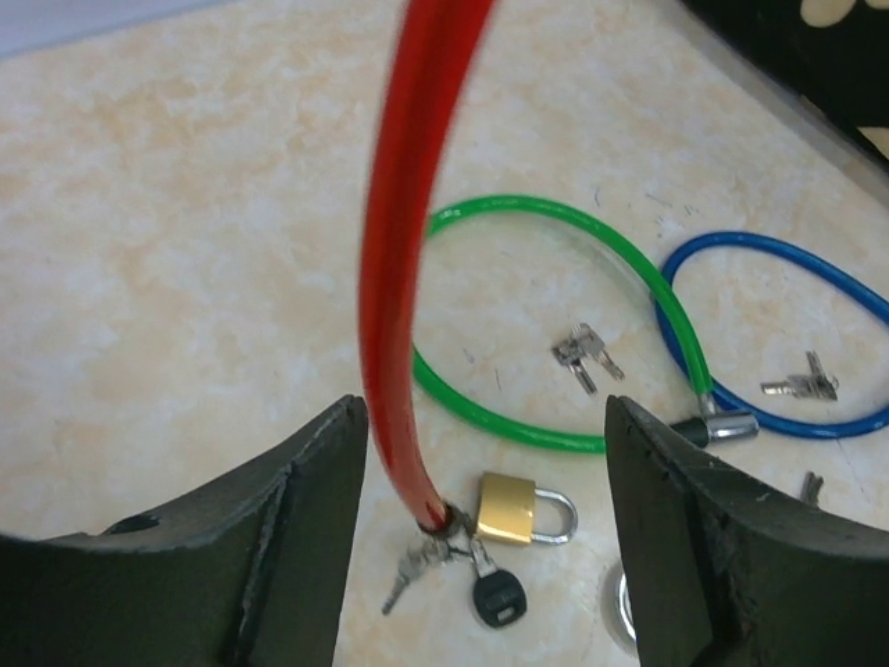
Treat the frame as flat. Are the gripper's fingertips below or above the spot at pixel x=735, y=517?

In the frame, the gripper's fingertips are above the spot at pixel x=735, y=517.

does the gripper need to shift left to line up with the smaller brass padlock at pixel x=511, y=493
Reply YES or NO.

NO.

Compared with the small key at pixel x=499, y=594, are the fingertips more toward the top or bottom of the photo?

The fingertips are nearer the top of the photo than the small key at pixel x=499, y=594.

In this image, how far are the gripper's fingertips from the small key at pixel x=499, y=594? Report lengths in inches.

About 8.1 inches.

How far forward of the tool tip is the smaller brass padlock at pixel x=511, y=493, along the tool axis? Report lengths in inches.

It's 2.7 inches.

